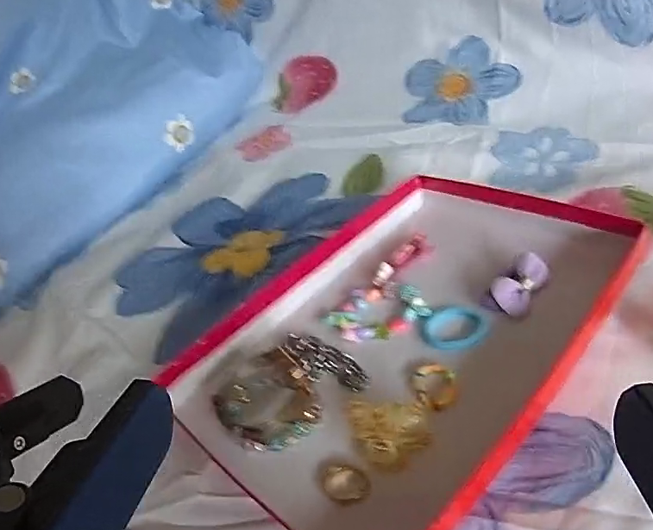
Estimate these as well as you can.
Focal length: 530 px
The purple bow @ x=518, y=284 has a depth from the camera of three hundred twenty-seven millimetres.
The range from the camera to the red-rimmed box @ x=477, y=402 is two hundred eighty-two millimetres.
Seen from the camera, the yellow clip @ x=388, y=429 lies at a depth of two hundred sixty-one millimetres.
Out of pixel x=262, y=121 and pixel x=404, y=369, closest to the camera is pixel x=404, y=369.
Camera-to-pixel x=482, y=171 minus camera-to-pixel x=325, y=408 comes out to two hundred three millimetres.
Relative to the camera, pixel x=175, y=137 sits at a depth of seven hundred one millimetres.
